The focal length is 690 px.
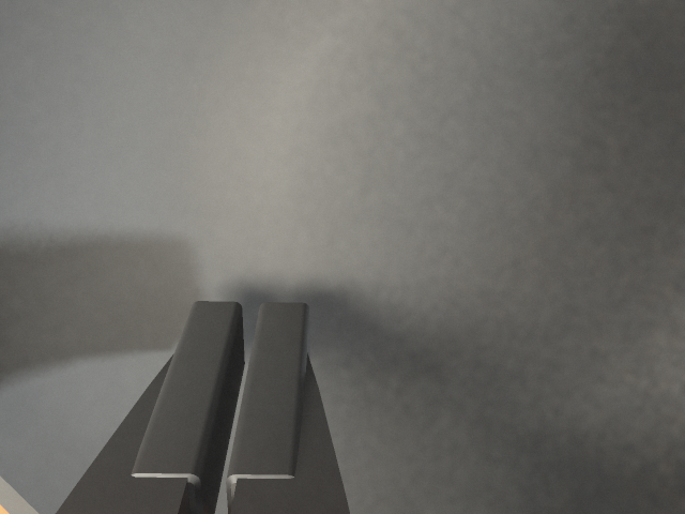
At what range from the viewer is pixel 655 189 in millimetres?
91

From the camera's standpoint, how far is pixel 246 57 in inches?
3.19

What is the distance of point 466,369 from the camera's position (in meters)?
0.105

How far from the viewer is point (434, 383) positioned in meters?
0.106

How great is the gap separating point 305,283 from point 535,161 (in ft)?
0.115

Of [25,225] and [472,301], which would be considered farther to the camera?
[472,301]

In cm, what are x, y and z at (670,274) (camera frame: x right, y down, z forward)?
(4.7, 0.3, 9.8)

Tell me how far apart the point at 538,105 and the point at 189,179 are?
4.5cm

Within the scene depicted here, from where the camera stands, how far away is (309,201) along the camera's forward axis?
0.090m

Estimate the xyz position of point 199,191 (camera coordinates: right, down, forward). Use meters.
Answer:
(-0.018, -0.008, 0.088)

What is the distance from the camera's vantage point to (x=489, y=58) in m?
0.082

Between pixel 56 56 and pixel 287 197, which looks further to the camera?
pixel 287 197

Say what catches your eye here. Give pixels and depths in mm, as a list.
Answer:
- bowl (370, 205): 91 mm

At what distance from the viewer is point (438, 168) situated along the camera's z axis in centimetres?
8.9

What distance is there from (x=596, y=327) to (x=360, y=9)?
5.8 centimetres

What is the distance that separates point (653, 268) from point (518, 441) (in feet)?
0.109

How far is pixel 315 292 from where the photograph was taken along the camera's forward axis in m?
0.097
